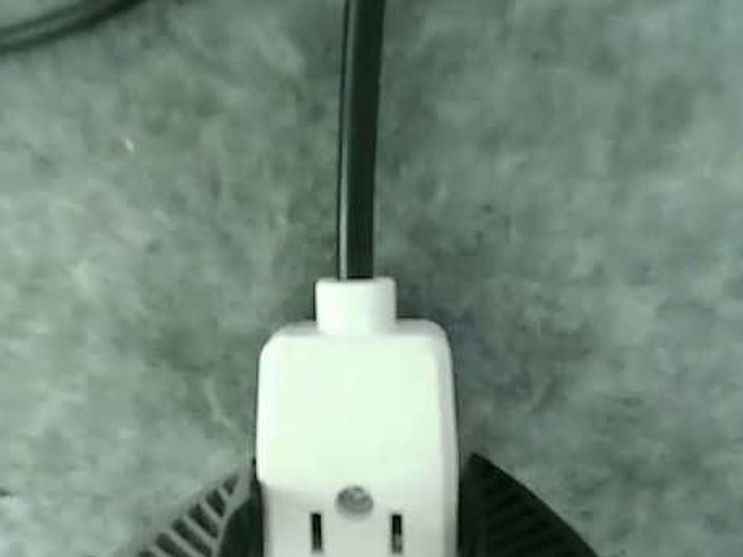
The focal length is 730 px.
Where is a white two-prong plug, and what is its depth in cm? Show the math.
Pixel: (356, 385)
Edge pixels: (257, 464), (456, 464)
Apparent size = 456 - 257 = 199 px
True size ≈ 3.0 cm
Depth = focal length * true size / apparent size = 730 * 3.0 / 199 = 11.0 cm
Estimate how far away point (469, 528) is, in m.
0.110
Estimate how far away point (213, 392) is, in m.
0.128
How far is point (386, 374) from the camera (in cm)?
10.7
